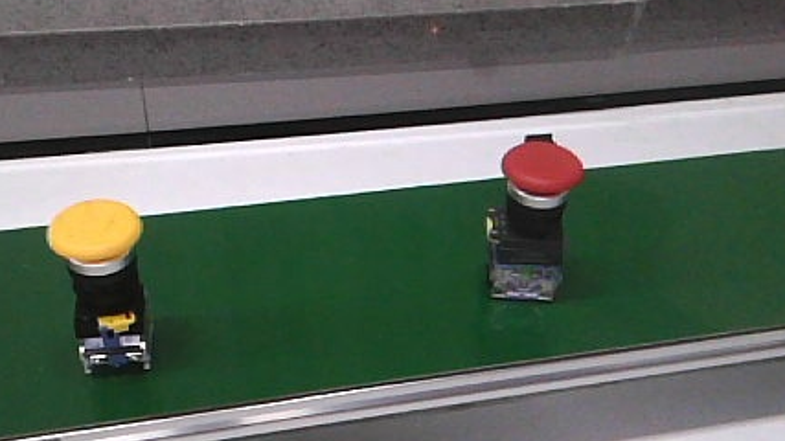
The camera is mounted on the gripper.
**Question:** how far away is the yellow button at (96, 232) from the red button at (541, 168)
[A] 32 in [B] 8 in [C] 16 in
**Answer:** B

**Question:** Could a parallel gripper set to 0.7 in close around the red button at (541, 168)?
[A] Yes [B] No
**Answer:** B

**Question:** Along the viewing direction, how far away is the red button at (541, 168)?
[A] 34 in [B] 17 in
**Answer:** B

